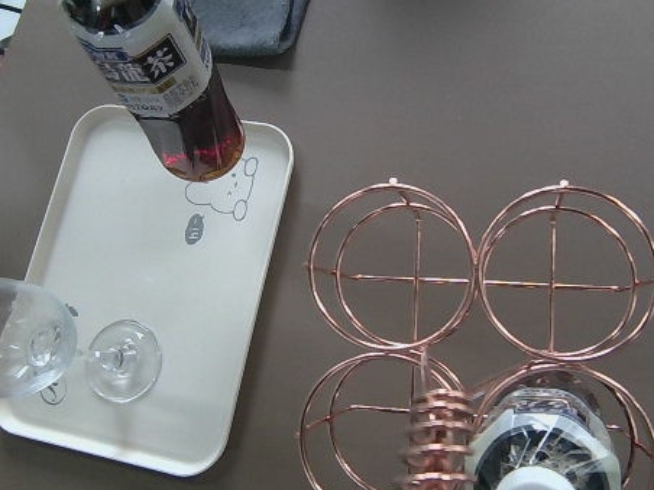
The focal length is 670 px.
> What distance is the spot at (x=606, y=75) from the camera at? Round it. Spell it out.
Fifty-five centimetres
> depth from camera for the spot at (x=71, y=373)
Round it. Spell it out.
Sixty centimetres
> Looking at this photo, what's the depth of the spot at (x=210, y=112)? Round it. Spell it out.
Forty-two centimetres
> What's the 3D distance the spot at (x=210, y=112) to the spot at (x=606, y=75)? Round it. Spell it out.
Thirty-four centimetres
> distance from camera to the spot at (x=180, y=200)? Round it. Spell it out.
Sixty-two centimetres
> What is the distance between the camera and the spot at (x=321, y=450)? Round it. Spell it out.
Fifty-three centimetres
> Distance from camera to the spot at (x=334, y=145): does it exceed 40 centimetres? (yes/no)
Yes
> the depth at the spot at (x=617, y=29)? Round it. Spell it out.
Fifty-six centimetres
